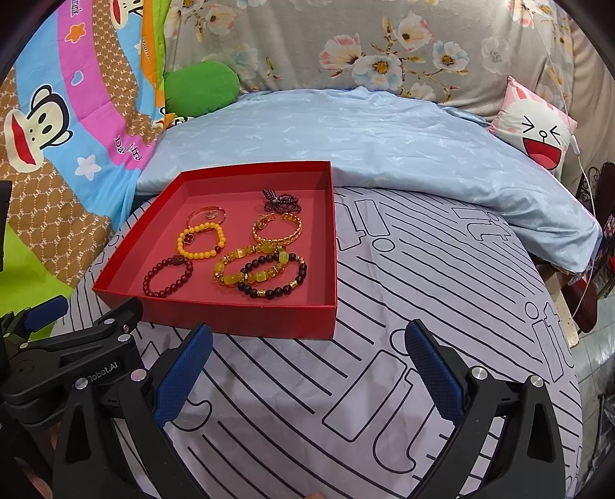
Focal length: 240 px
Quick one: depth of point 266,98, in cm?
About 78.9 centimetres.
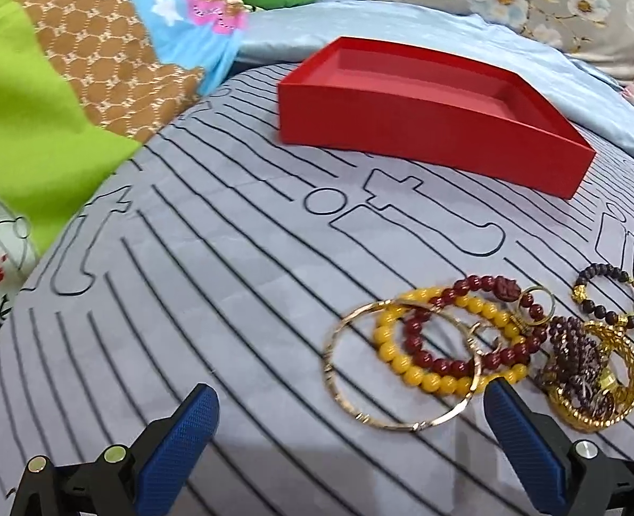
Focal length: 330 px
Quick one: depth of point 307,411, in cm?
About 11.2 centimetres.
